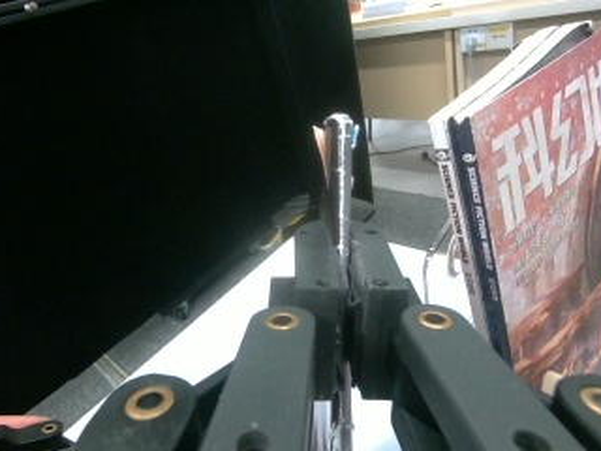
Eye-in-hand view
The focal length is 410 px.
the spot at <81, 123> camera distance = 1091mm.
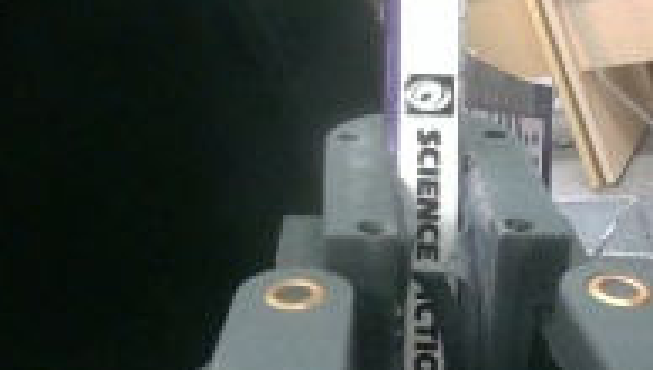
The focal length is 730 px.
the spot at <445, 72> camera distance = 93mm.
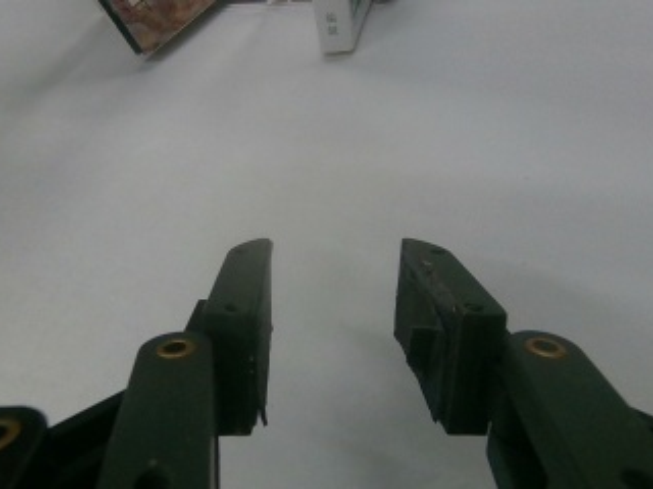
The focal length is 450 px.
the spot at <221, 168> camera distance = 194mm.
